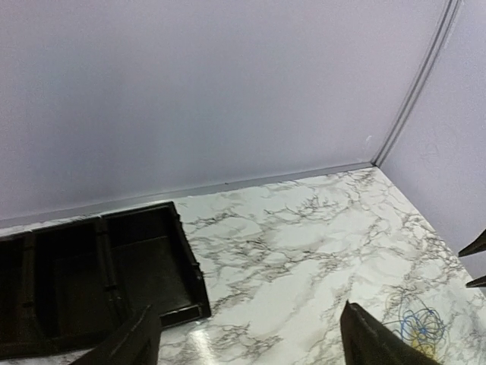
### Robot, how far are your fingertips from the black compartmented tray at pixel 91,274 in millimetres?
It's 371 millimetres.

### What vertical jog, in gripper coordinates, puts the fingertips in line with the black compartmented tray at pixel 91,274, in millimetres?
It's 185 millimetres down.

